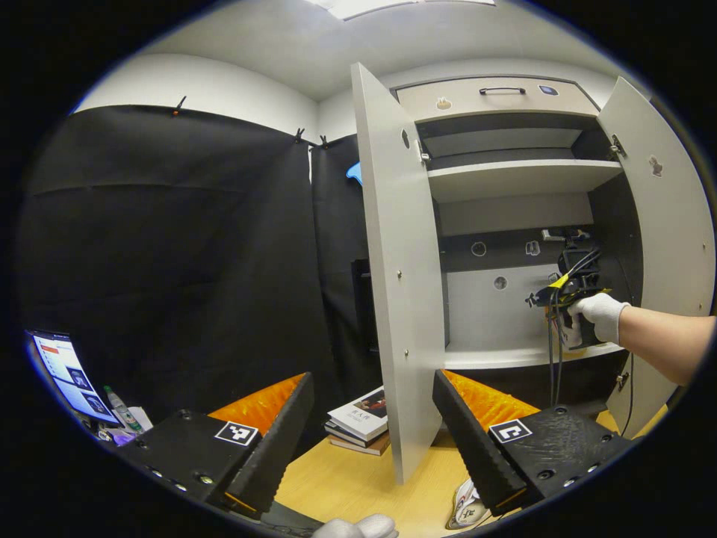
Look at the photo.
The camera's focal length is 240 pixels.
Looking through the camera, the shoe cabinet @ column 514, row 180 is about 0.424 m away.
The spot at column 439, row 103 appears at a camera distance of 0.423 m.
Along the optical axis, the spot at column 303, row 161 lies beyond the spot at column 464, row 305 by 0.423 m.
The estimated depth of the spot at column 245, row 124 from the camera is 0.758 m.
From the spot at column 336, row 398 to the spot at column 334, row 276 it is 0.648 m.
